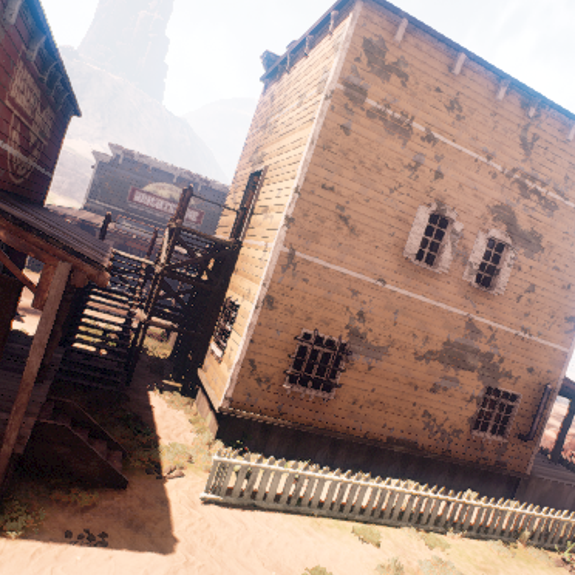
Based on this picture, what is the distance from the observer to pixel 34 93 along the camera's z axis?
10.1 m

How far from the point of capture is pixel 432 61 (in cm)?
1229

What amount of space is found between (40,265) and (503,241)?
1003 inches

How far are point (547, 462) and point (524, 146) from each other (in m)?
11.7

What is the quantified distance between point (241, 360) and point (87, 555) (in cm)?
566

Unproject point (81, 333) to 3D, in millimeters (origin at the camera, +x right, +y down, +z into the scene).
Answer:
(-5618, 1246, 13565)

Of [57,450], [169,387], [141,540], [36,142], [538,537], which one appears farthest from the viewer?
[169,387]

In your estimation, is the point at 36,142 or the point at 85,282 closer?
the point at 85,282

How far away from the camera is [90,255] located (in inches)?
285

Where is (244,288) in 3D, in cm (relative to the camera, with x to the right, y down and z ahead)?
(-109, 2, 1289)

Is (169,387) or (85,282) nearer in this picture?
(85,282)

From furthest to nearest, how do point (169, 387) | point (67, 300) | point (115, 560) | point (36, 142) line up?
point (169, 387) > point (36, 142) > point (67, 300) > point (115, 560)

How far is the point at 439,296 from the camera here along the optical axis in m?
13.2

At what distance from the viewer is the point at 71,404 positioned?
30.4ft

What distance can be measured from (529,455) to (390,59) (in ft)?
39.8

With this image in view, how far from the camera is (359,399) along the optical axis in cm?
1287

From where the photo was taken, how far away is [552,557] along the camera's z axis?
11.8 meters

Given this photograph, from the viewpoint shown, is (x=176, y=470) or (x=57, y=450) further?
(x=176, y=470)

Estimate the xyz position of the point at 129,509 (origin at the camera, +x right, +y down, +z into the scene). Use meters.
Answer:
(-2.57, 3.61, 8.02)

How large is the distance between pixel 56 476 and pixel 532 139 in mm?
13832

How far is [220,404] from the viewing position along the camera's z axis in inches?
463

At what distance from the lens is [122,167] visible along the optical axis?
3271cm

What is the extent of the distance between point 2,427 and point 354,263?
818 centimetres
